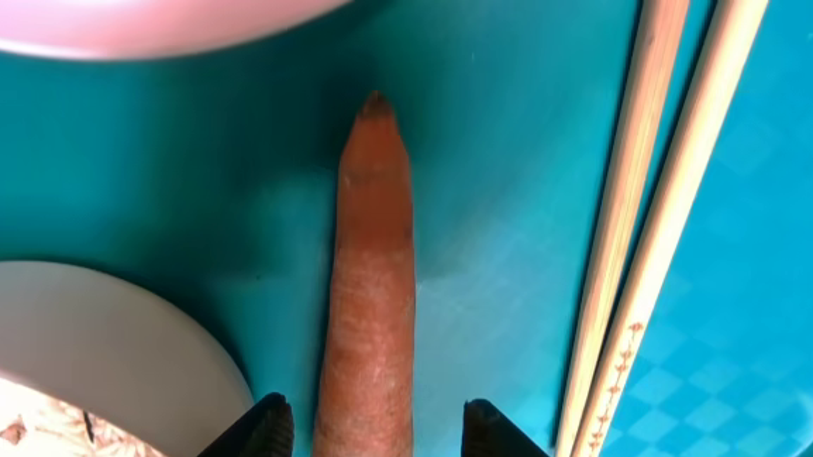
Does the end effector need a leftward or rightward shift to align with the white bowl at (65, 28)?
left
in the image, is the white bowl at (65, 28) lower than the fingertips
no
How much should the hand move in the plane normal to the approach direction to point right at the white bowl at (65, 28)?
left 0.050 m; up 0.073 m
